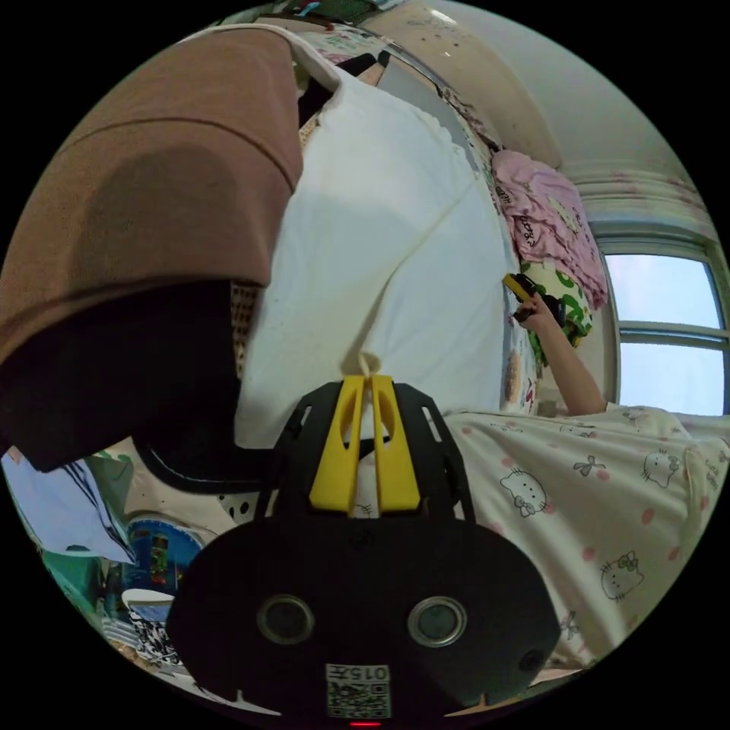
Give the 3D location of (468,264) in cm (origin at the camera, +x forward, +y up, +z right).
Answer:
(44.0, 26.1, 24.5)

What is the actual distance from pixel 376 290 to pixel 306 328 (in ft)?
0.36

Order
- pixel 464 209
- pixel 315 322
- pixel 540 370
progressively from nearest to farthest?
pixel 315 322 → pixel 464 209 → pixel 540 370

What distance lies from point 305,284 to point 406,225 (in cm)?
22.0

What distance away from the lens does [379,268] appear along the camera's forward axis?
270 mm

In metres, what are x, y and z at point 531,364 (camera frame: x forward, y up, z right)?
(1.131, 0.055, 1.055)

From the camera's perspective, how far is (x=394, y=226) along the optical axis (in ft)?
0.94

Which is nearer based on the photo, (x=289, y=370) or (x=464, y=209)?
(x=289, y=370)

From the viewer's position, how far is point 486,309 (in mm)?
512

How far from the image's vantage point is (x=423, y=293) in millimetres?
328

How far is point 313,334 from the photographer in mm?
222

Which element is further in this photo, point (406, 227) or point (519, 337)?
point (519, 337)

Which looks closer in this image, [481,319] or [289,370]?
[289,370]

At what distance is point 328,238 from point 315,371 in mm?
158

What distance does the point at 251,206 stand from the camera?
8.4 centimetres

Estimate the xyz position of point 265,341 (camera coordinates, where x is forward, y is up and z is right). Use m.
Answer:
(0.192, 0.031, -0.097)

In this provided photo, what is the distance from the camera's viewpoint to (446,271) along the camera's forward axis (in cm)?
37.4

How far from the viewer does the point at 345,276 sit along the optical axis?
240 mm

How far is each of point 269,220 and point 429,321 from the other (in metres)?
0.28

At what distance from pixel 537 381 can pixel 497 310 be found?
1.16 m

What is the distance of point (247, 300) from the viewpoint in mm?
185

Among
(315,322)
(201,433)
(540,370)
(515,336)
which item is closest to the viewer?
(201,433)

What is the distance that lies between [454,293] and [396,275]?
0.17 m
